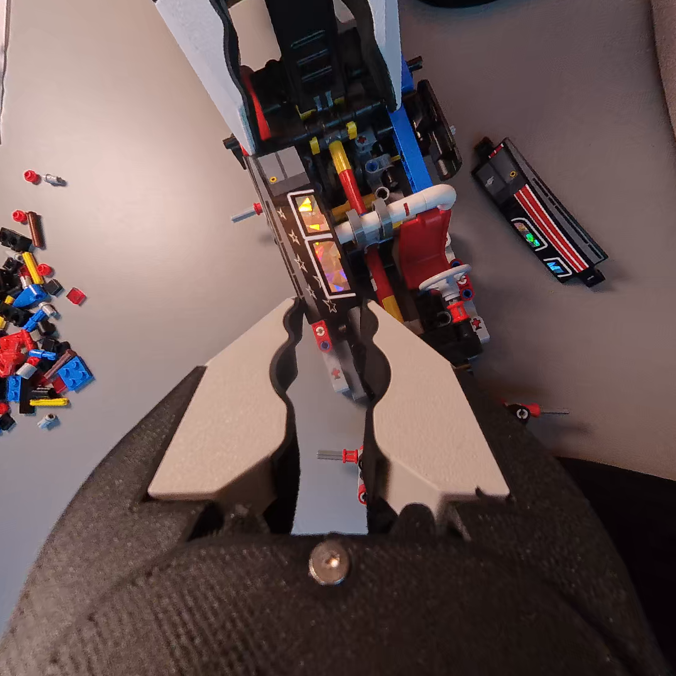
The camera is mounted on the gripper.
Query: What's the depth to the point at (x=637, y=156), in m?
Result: 0.193 m
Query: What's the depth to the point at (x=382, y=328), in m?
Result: 0.113 m
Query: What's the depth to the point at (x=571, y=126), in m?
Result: 0.196 m
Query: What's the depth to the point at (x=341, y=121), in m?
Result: 0.153 m
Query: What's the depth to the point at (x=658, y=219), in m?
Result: 0.190 m
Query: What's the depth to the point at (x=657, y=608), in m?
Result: 0.163 m
